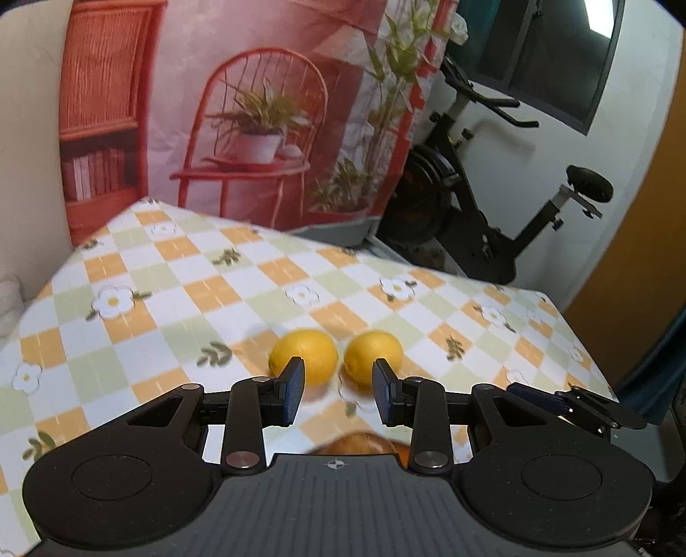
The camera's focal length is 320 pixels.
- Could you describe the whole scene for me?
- A black gripper reaches over a table covered with a pastel checked cloth printed with flowers and leaves, where two round yellow fruits sit side by side. Behind the table hangs a reddish backdrop picturing a chair, potted plants and a bookshelf. A black exercise bike stands by the wall under a window.
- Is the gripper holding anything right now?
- No, its jaws are open and empty.
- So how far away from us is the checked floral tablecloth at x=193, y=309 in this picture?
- 33.7 cm
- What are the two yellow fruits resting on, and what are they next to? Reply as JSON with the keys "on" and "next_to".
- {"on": "checked floral tablecloth", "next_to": "each other"}
